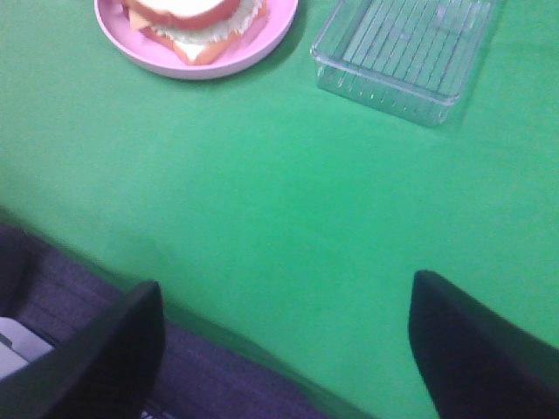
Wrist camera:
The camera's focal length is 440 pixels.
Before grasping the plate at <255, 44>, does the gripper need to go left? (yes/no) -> Yes.
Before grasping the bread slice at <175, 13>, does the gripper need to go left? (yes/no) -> Yes.
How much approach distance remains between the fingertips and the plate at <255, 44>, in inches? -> 14.5 inches more.
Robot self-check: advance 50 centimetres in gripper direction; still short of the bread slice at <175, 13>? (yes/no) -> No.
